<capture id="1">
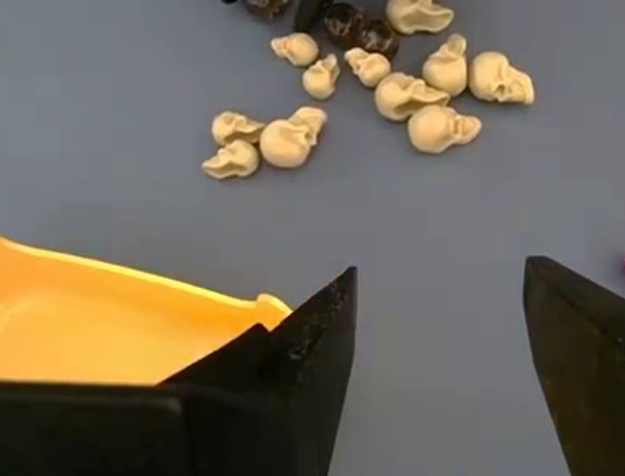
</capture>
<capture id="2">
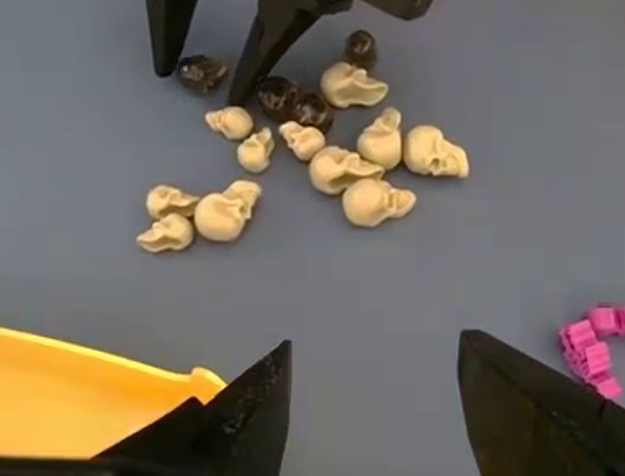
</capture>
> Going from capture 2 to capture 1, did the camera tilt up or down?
Down.
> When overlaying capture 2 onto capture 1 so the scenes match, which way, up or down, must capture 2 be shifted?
Up.
